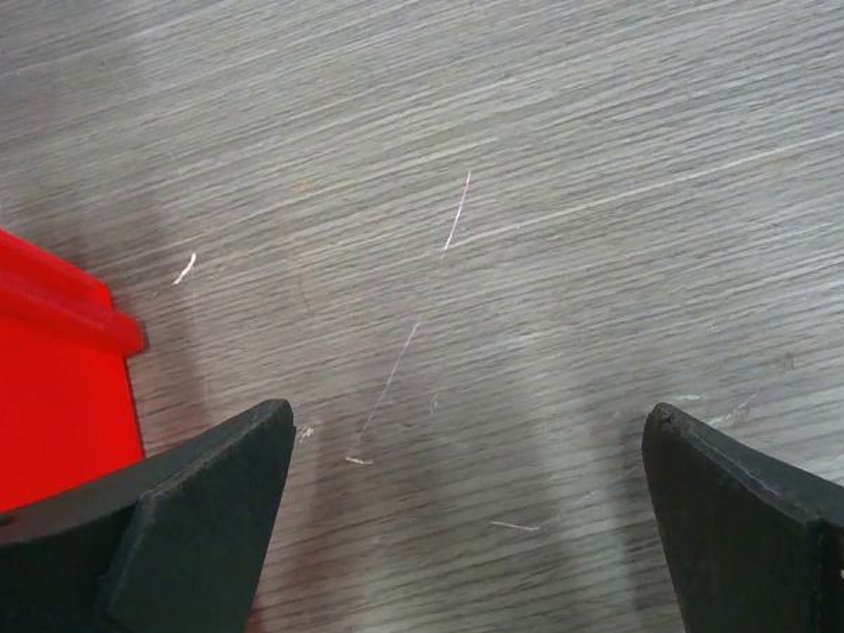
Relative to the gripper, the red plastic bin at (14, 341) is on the left.
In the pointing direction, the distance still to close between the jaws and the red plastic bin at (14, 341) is 0.9 cm.
